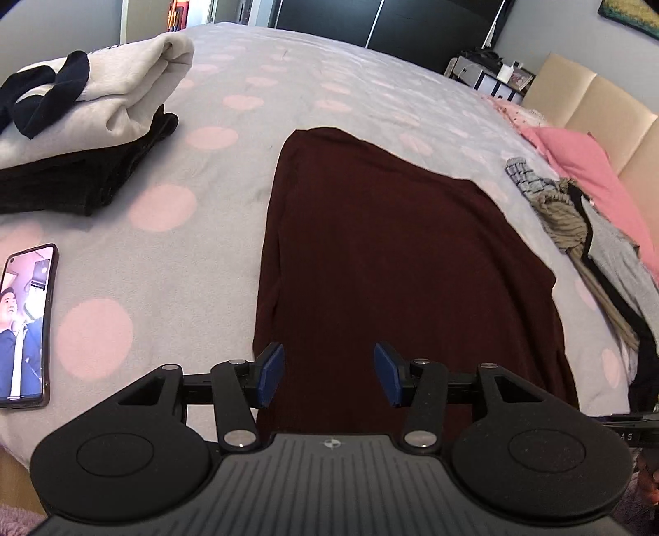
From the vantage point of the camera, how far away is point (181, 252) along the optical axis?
0.257 meters

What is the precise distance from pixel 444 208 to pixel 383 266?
0.545ft

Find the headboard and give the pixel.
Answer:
[597, 95]

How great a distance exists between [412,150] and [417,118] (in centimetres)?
21.2

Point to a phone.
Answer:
(27, 322)

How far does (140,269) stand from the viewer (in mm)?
234

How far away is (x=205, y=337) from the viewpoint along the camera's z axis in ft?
0.717

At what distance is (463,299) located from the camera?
0.305 metres

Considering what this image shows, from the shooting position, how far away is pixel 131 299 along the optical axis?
217mm

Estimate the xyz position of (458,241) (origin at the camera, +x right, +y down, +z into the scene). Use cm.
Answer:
(15.8, -4.3, 36.1)

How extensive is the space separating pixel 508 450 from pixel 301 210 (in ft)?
0.922

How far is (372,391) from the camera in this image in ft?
0.726

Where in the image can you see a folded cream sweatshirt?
(124, 83)

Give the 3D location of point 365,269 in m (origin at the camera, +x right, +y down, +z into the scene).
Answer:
(0.032, -0.007, 0.291)

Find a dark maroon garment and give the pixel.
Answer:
[391, 248]

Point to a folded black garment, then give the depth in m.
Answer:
(82,182), 0.217 m

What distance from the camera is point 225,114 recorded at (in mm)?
430

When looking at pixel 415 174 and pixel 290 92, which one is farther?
pixel 290 92

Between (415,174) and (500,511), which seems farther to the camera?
(415,174)

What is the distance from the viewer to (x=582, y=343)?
0.336m

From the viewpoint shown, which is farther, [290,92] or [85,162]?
[290,92]

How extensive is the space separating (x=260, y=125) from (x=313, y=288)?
31.0 centimetres
